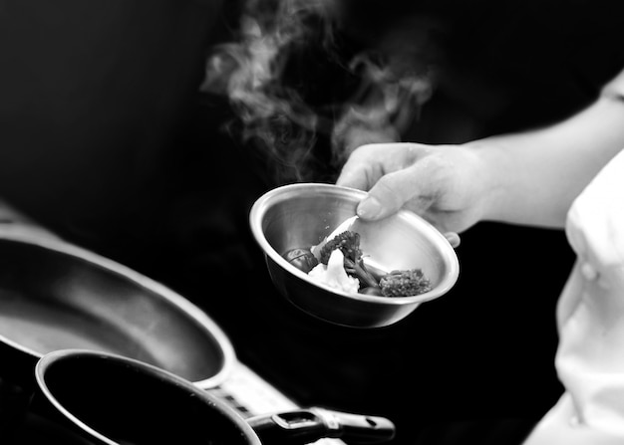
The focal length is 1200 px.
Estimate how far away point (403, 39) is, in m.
1.223
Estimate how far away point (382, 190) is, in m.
0.881
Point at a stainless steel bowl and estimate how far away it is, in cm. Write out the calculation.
Position in the image: (377, 245)
Endpoints: (251, 221), (453, 285)
Size in pixels = sqrt((453 - 251)**2 + (285 - 221)**2) = 212 px
True size ~ 15.5 cm
Depth = focal length * true size / size in pixels = 1200 * 15.5 / 212 = 87.7 cm
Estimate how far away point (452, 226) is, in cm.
107.0
